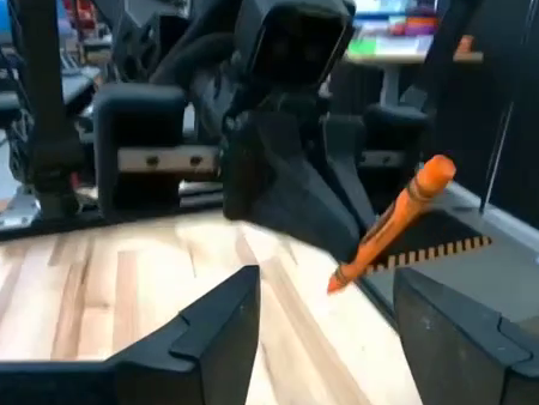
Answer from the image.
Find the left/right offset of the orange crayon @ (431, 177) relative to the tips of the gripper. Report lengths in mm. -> right by 31
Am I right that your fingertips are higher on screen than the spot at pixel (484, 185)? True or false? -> false
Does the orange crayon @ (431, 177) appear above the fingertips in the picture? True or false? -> true
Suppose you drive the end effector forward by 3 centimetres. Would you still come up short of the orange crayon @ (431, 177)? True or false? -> false
